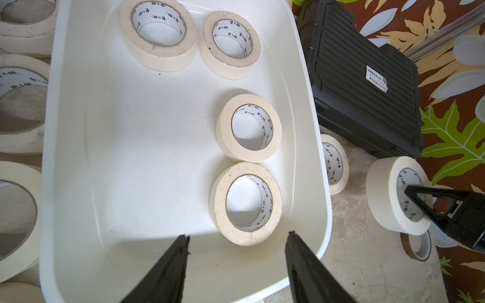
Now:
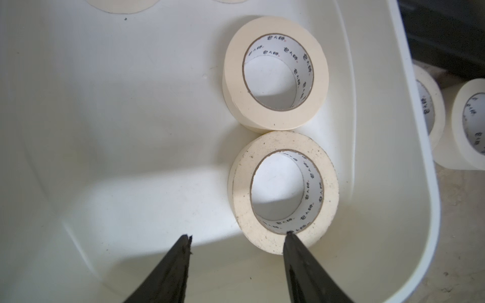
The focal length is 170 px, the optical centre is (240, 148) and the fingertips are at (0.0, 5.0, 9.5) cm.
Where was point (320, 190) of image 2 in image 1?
[271, 205]
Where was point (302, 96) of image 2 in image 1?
[265, 143]
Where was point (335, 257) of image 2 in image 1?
[276, 252]
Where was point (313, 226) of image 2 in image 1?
[263, 228]
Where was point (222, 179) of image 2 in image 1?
[206, 190]
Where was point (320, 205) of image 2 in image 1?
[269, 214]
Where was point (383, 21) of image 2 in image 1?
[308, 112]
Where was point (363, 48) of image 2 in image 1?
[300, 123]
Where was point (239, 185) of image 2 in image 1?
[219, 192]
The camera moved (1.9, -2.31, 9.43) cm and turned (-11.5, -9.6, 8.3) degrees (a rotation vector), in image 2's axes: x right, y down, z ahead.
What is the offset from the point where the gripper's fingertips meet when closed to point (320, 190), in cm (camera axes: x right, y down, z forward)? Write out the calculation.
In image 1: (271, 205)
Lens distortion: small, but non-square pixels can throw off triangulation
Depth by eye ≈ 18.2 cm
Right of the camera ≈ 8.6 cm
Down from the camera ≈ 4.2 cm
From the fingertips = (right, down, depth) − fingertips = (8.6, 4.2, 18.2) − (0.0, 5.0, 9.5) = (8.6, -0.8, 8.7) cm
If I closed now, would that point be between the fingertips? no
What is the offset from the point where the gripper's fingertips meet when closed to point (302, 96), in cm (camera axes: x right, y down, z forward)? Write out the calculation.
In image 1: (265, 143)
Lens distortion: small
With the camera's turn undone = (265, 143) rotated by (11.5, 9.6, -8.3) degrees = (293, 101)
Shift in x = 293 − 302 = -9 px, too small to triangulate
Depth by eye ≈ 19.5 cm
Right of the camera ≈ 7.2 cm
Down from the camera ≈ -5.6 cm
From the fingertips = (right, down, depth) − fingertips = (7.2, -5.6, 19.5) − (0.0, 5.0, 9.5) = (7.2, -10.6, 10.0) cm
If I closed now, would that point be between the fingertips? no
